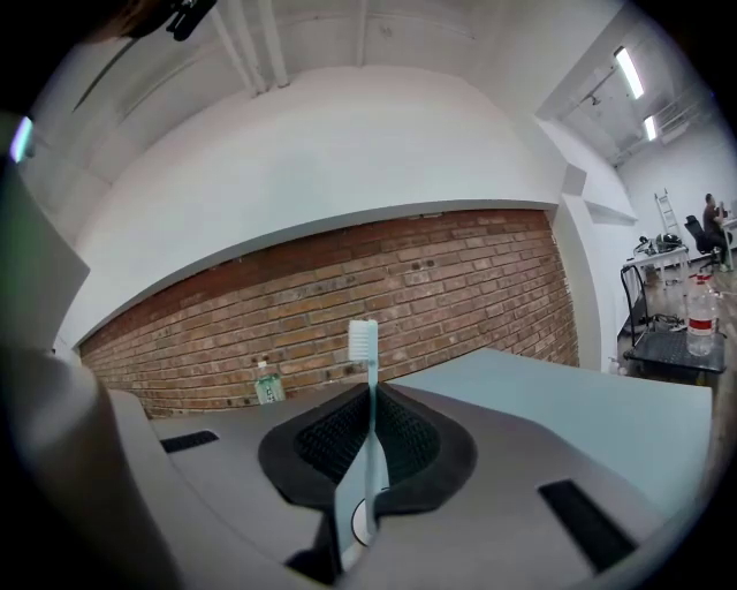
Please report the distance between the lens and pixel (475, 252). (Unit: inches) 31.2
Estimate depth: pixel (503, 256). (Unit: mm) 811
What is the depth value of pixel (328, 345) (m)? 0.694
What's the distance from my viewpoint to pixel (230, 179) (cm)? 59.7
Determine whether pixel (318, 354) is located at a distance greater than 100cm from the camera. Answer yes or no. No.
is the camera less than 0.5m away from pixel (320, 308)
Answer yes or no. No.
